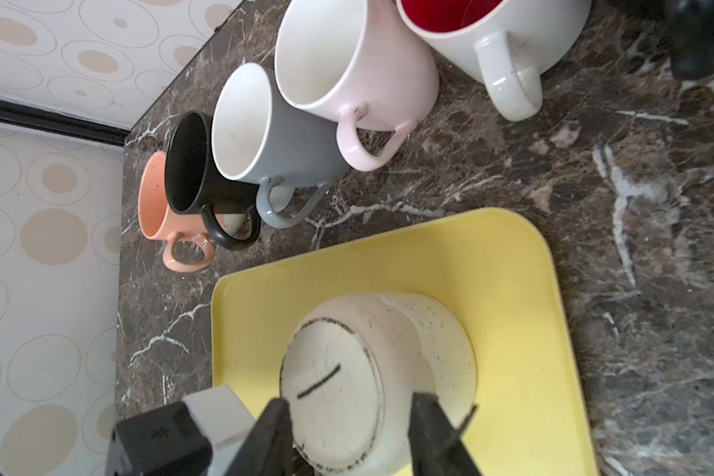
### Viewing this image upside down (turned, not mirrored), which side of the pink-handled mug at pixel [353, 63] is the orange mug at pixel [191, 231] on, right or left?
right

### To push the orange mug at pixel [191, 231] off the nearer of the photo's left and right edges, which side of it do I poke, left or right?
right

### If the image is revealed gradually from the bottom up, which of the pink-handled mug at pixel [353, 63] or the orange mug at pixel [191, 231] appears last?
the pink-handled mug

